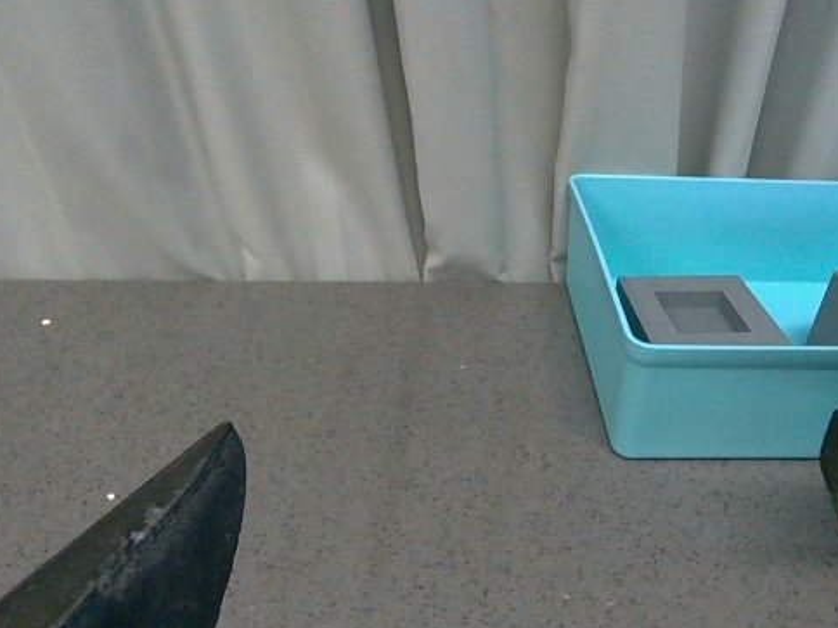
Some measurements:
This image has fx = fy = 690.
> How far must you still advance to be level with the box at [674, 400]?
It's 25.8 cm.
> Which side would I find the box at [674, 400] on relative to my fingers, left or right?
For the box at [674, 400], it's right.
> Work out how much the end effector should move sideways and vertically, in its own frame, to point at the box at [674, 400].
Move the gripper 12.1 cm right and 19.0 cm down.
